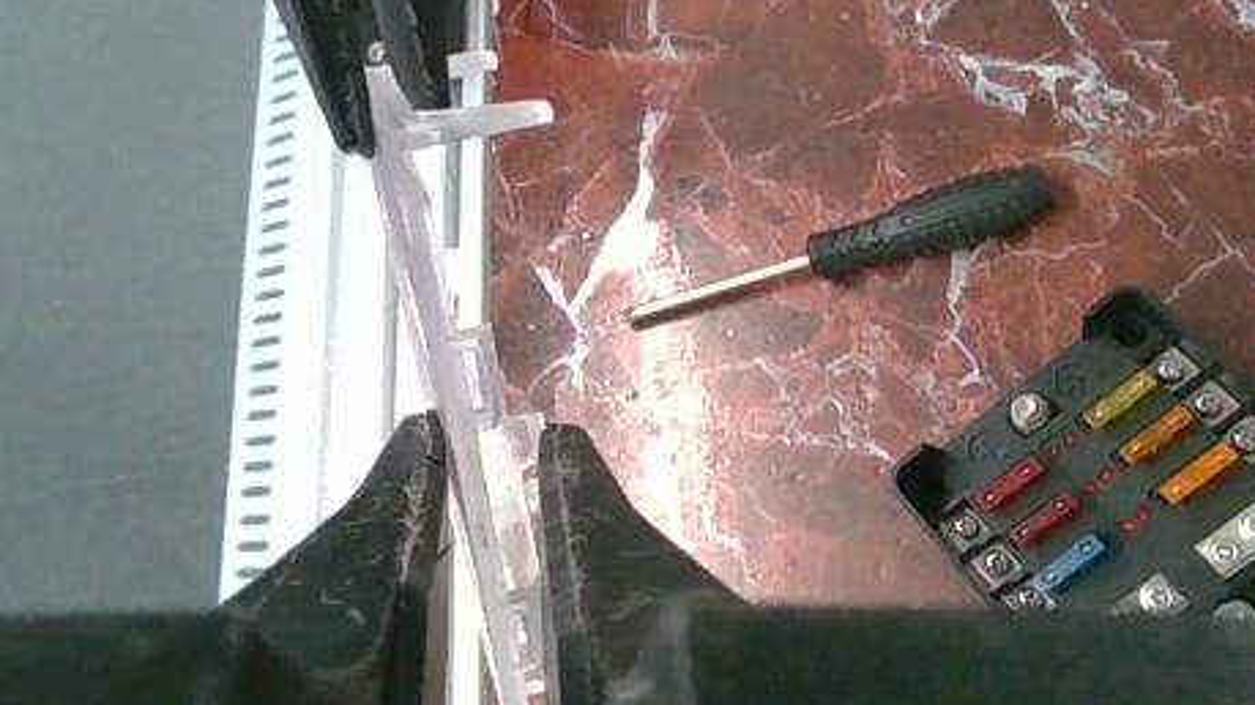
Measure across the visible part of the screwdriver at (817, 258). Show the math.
Real span ≈ 14.3 cm
Endpoints: (626, 318), (1049, 186)
Span in pixels = sqrt((1049 - 626)^2 + (318 - 186)^2) = 443 px
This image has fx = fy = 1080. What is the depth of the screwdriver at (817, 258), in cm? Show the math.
Depth = focal length * real span / span in pixels = 1080 * 14.3 / 443 = 34.9 cm
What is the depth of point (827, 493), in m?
0.338
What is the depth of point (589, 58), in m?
0.433
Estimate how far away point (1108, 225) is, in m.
0.317
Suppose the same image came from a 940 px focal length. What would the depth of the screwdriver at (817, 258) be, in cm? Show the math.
Depth = focal length * real span / span in pixels = 940 * 14.3 / 443 = 30.3 cm
